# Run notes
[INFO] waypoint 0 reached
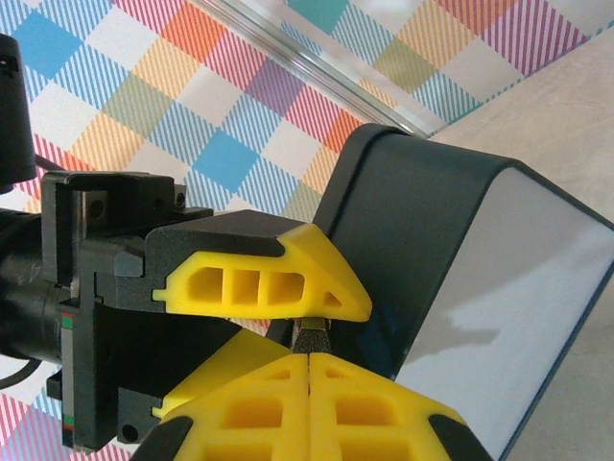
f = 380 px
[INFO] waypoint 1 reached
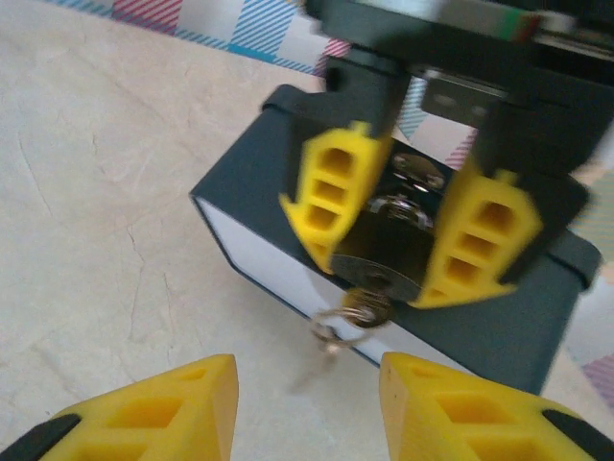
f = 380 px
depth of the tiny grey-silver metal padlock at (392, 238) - 5.0 inches.
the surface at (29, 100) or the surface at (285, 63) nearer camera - The surface at (29, 100).
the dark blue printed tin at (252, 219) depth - 6.4 inches.
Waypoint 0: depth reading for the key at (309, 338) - 4.1 inches.
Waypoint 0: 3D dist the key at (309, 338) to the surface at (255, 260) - 1.1 inches.
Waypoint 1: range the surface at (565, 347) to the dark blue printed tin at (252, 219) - 19.4 inches.
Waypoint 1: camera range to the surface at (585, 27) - 2.9 inches.
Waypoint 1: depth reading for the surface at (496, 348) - 5.7 inches.
